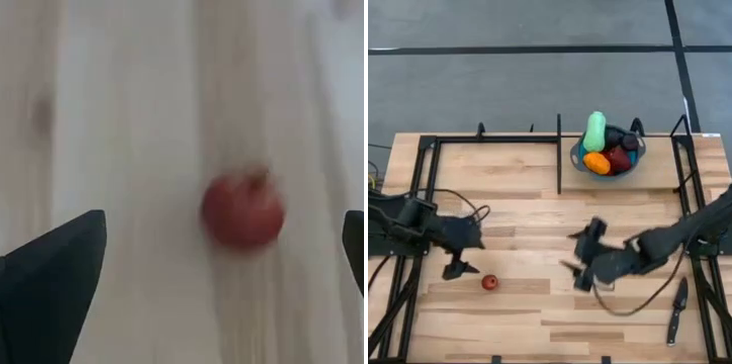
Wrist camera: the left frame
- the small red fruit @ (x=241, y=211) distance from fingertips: 81 millimetres
